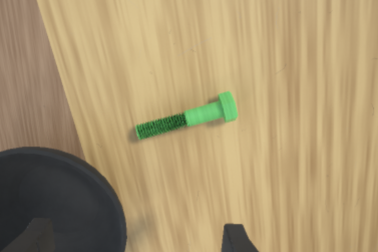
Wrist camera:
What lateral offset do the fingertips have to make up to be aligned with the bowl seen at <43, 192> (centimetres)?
left by 8.5 cm

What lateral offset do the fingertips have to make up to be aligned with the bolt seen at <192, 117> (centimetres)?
right by 3.2 cm

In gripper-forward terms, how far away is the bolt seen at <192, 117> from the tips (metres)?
0.070 m

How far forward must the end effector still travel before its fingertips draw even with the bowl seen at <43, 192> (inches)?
3.4 in

